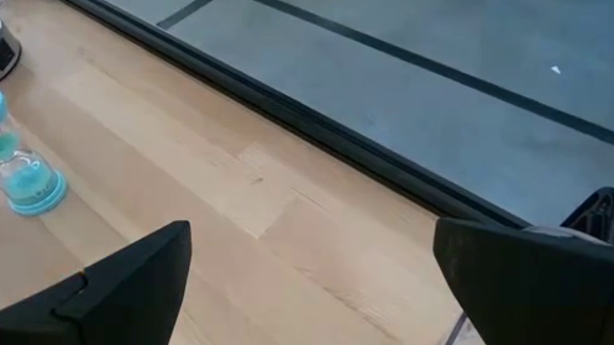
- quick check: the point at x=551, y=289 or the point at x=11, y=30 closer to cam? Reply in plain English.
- the point at x=551, y=289
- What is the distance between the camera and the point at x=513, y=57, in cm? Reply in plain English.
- The camera is 180.8 centimeters from the point at x=513, y=57.
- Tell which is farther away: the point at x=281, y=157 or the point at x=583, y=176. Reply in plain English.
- the point at x=583, y=176
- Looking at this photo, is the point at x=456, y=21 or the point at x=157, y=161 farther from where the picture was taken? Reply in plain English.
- The farther one is the point at x=456, y=21.
